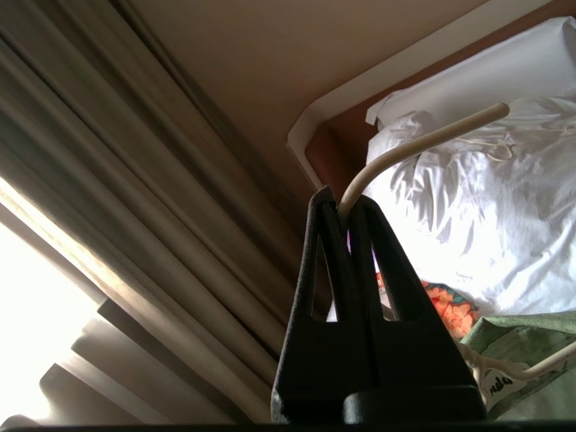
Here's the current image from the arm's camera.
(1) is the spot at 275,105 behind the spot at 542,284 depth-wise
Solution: yep
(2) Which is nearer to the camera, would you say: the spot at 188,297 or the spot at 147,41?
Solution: spot at 188,297
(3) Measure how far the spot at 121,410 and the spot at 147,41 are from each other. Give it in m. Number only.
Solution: 1.70
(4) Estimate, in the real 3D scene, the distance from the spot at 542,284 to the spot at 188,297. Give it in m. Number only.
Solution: 1.34
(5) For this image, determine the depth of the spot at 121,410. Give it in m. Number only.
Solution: 1.54
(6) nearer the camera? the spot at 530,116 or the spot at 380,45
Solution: spot at 530,116
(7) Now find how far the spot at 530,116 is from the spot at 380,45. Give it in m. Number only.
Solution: 0.73
